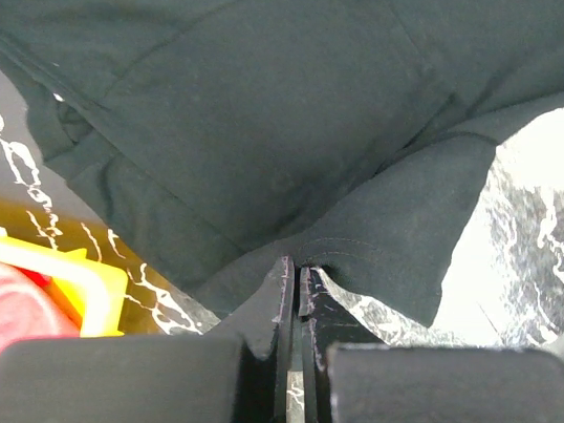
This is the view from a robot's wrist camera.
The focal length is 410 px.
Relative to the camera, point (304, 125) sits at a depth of 31.5 centimetres.
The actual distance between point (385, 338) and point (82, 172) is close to 27.2 centimetres.
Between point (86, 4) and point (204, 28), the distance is 9.7 centimetres.
